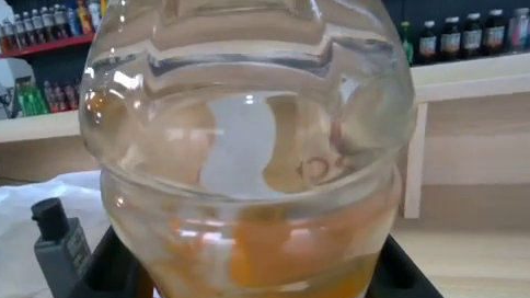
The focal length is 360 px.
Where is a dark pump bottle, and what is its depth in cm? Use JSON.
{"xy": [62, 250], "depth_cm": 38.8}
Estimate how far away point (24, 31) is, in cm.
201.7
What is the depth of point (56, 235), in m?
0.394
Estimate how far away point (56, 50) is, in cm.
211.0
